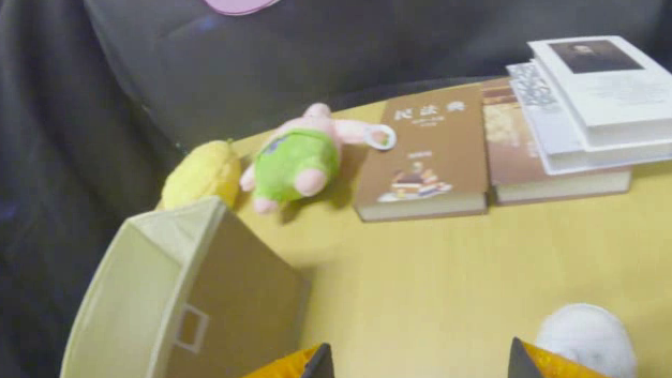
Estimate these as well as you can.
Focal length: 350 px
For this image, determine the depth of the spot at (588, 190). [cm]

The spot at (588, 190) sits about 33.4 centimetres away.

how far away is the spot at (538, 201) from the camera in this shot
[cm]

It's 36.8 centimetres away.

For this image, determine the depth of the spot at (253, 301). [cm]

Somewhere near 33.6 centimetres.

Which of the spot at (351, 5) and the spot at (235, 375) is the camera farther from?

The spot at (351, 5).

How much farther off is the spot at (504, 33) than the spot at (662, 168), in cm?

Something like 32.6 centimetres.

